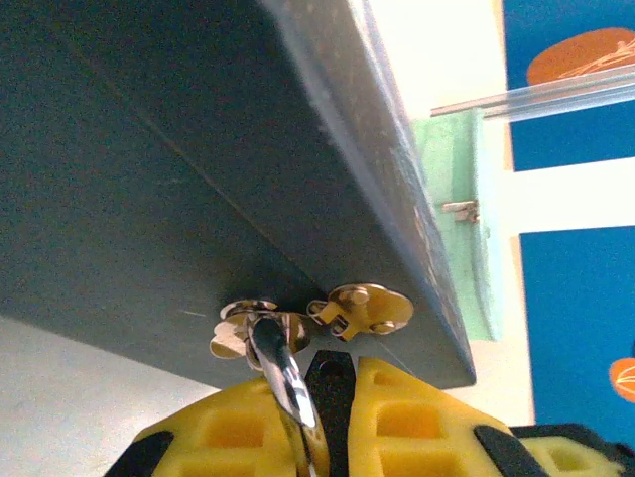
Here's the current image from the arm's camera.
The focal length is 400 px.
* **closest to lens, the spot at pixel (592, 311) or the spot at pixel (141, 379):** The spot at pixel (141, 379)
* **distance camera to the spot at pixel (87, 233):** 65 mm
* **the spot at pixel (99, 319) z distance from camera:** 97 mm
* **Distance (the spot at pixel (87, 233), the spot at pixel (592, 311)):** 717 mm
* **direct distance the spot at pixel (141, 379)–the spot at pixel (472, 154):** 412 mm
